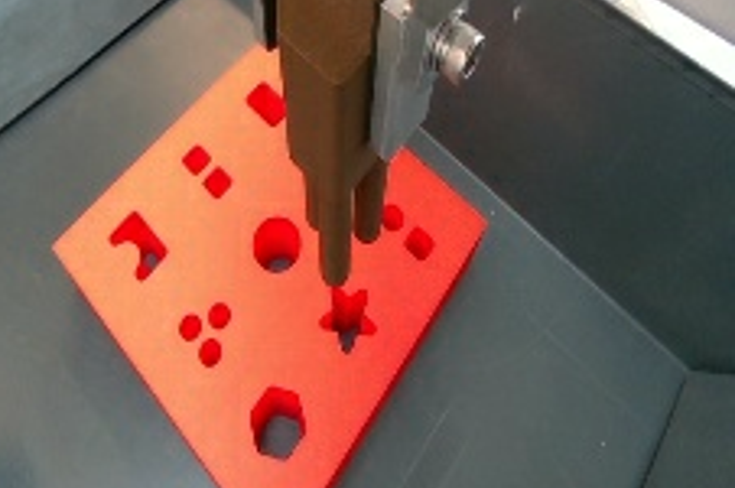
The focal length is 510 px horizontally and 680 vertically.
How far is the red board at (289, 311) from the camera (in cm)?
34.2
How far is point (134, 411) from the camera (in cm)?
36.8
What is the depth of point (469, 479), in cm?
34.9
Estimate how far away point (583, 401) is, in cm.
37.2
